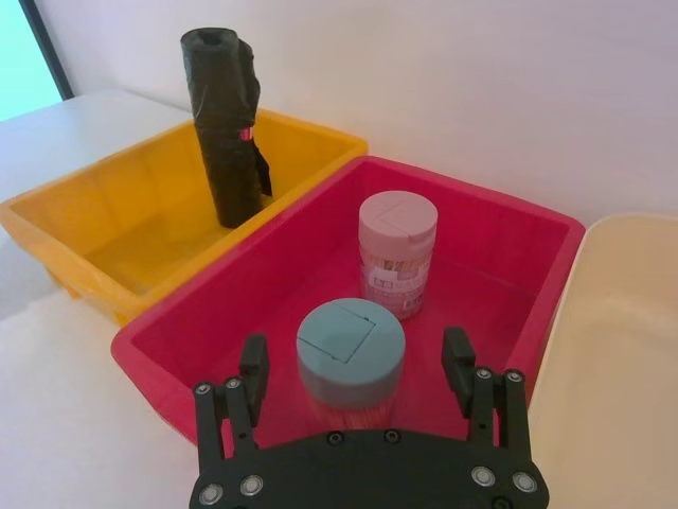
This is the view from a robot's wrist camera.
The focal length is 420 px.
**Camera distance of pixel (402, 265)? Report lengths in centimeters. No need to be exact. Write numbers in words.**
Twenty-six centimetres

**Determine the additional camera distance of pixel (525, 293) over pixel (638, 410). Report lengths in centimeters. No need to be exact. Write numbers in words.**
Seven centimetres

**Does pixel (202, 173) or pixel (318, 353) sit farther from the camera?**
Pixel (202, 173)

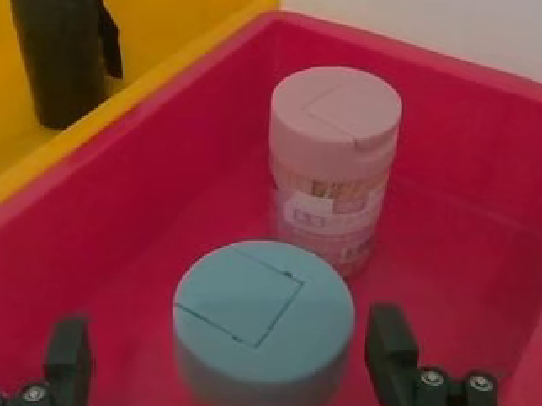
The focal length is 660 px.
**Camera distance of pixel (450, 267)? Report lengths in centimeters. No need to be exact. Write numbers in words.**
Thirty-one centimetres

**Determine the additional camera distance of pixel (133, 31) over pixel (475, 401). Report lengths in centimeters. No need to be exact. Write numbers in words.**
Twenty-six centimetres

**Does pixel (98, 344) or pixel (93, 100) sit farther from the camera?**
Pixel (93, 100)

